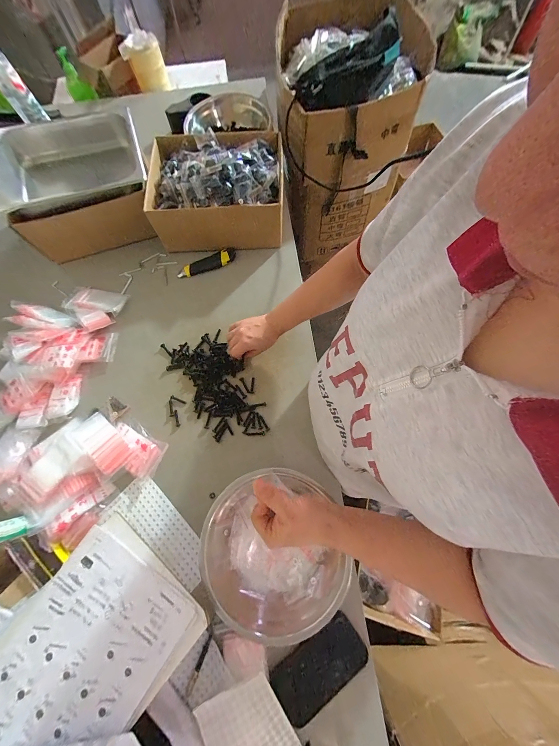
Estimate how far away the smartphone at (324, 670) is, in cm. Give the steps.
Edge pixels: (280, 704), (359, 636)
True span across the view ≈ 18.1 cm
Apparent span = √((359 - 280)² + (704 - 636)²) = 104 px
Focal length ≈ 260 px
Depth = focal length × true span / apparent span = 260 × 18.1 / 104 = 45.2 cm
